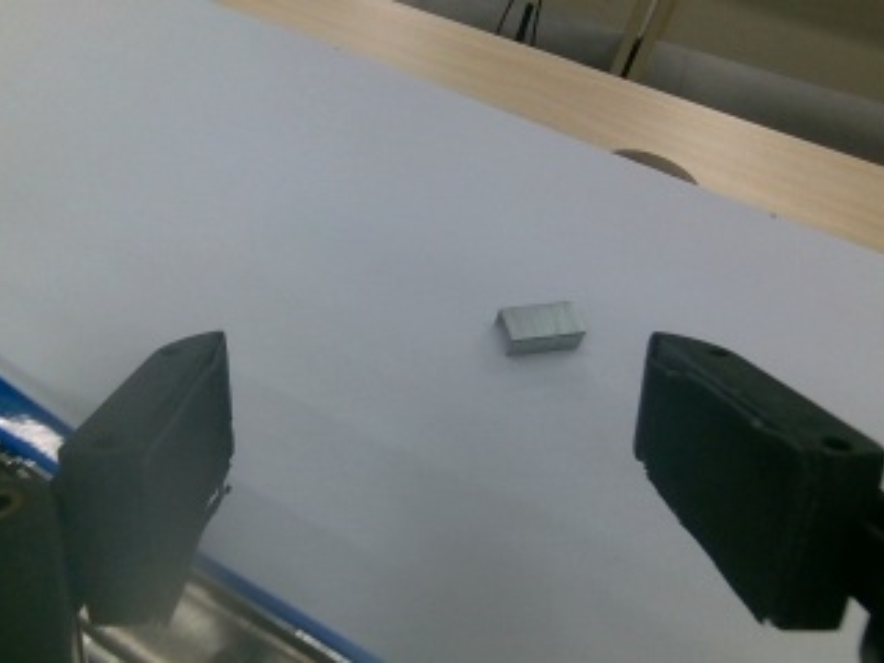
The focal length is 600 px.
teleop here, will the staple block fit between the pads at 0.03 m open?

yes

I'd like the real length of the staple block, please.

0.02 m

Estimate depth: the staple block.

0.18 m

